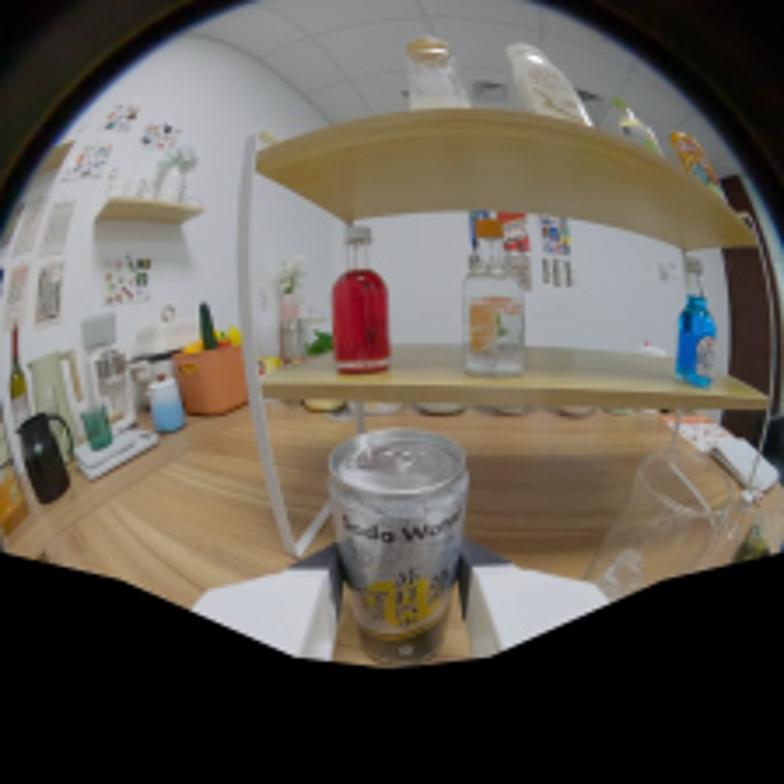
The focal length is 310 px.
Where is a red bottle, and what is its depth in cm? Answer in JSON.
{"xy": [362, 306], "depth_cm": 18.4}
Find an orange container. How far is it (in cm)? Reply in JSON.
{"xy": [211, 383], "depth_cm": 58.3}
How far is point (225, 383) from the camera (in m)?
0.610
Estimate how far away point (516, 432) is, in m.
0.483
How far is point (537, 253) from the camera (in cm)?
165.4
